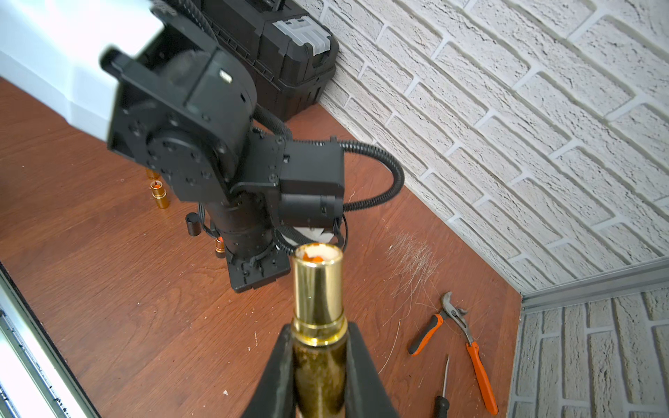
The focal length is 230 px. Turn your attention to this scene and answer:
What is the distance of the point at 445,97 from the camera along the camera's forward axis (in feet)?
1.790

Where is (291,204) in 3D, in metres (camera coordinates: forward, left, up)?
(0.176, 0.025, 0.001)

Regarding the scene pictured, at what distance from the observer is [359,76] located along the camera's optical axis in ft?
2.113

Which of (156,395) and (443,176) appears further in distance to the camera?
(443,176)

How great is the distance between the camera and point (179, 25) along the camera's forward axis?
13.8 centimetres

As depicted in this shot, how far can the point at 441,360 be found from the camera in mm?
462

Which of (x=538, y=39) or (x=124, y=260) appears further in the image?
(x=538, y=39)

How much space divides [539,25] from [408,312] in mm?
541

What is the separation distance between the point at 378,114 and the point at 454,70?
20.3 cm

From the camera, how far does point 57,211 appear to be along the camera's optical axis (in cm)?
35.5

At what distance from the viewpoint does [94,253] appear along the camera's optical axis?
347mm

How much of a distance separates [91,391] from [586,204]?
874 mm

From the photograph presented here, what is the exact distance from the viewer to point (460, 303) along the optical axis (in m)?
0.544

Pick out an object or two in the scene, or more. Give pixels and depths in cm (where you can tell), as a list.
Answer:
- screwdriver (443, 391): 42.8 cm
- gold lipstick tube (317, 286)

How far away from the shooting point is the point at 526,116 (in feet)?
1.556

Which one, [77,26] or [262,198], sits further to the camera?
[262,198]

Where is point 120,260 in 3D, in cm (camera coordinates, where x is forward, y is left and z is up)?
(35.4, 30.8, -7.7)

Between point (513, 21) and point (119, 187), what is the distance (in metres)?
0.747
